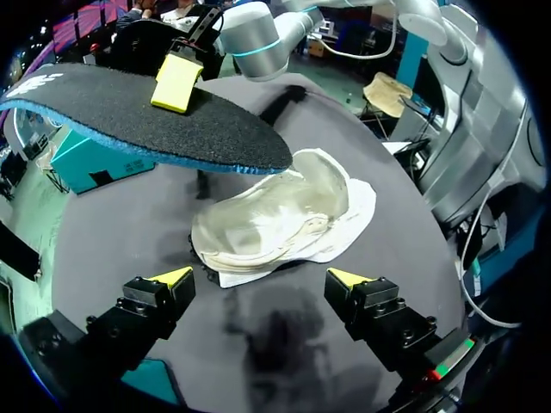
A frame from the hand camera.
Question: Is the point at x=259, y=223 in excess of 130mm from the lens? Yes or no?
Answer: yes

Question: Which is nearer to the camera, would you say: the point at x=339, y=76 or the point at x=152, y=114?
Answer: the point at x=152, y=114

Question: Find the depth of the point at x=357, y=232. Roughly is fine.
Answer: 249mm

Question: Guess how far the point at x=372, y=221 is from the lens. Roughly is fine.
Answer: 302mm

